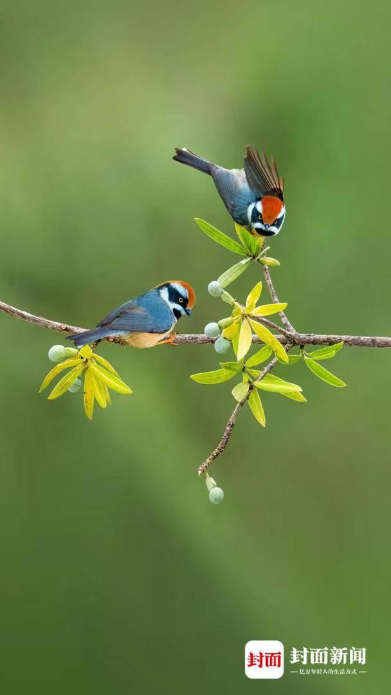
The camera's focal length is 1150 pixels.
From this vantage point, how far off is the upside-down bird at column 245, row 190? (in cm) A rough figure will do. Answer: 95
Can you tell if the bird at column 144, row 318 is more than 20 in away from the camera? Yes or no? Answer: Yes.
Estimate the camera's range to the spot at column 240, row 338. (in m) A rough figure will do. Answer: 0.76
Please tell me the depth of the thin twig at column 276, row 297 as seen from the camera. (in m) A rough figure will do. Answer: 0.84
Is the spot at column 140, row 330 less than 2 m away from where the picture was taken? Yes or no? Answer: Yes.
